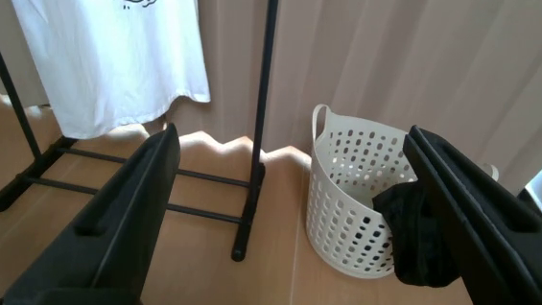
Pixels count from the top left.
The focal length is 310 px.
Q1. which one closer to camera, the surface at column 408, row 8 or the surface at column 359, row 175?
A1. It's the surface at column 408, row 8.

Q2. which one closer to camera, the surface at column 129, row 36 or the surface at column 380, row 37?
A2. It's the surface at column 129, row 36.

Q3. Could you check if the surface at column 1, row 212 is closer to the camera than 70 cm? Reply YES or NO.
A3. NO

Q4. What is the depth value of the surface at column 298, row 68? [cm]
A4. It's about 104.3 cm away.

